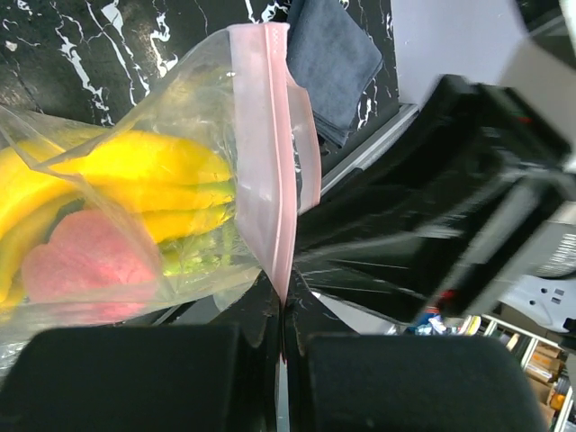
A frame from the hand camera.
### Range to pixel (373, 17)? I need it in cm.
Pixel (373, 17) lies at roughly 52.6 centimeters from the camera.

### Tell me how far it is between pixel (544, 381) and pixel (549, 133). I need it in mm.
Pixel (544, 381) and pixel (549, 133) sit about 4160 millimeters from each other.

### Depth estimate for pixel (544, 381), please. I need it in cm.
The range from the camera to pixel (544, 381) is 323.8 centimeters.

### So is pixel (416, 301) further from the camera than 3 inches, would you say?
yes

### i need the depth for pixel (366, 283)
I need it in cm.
The z-distance from the camera to pixel (366, 283) is 16.8 centimeters.

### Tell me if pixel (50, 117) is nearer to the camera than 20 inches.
yes

